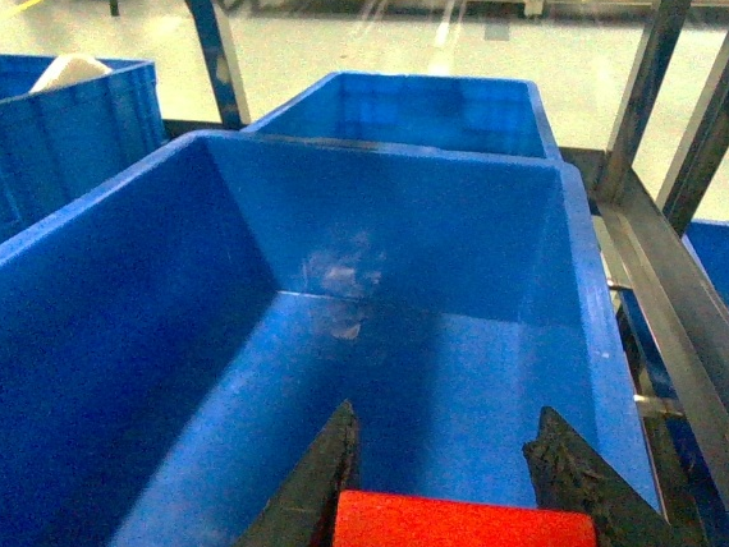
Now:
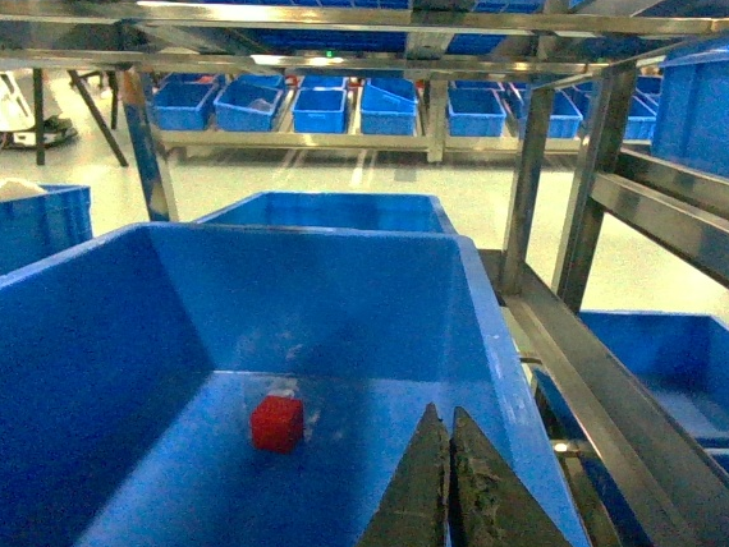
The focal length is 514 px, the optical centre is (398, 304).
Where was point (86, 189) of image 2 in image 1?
[150, 65]
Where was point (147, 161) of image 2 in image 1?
[211, 33]
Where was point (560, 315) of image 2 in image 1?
[666, 240]
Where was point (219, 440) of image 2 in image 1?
[283, 377]
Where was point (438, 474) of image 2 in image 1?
on the gripper
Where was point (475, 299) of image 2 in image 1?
[579, 281]
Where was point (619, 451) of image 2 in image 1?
[717, 426]
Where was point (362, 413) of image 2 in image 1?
[432, 356]
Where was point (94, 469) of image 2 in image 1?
[163, 400]
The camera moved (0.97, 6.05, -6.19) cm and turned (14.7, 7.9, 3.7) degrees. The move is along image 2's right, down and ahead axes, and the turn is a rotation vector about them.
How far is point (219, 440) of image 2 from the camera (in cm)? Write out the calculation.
Same point in image 1: (283, 377)
Lens distortion: small
Without the rotation = (283, 377) rotated by (-14.7, -7.9, -3.7) degrees = (203, 538)
Parallax in y = 538 - 440 = 98 px
Pixels from centre = 538 - 304 = 234 px
Depth = (focal length × move down - pixels from centre × move ahead) / parallax = (514 × 6.05 - 234 × (-6.19)) / 98 = (3109.7 - (-1448.46)) / 98 = 4558.16 / 98 = 46.5 cm
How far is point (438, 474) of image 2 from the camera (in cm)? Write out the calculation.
Same point in image 1: it moves with the camera, so can't triangulate
Estimated depth ≈ 7.7 cm
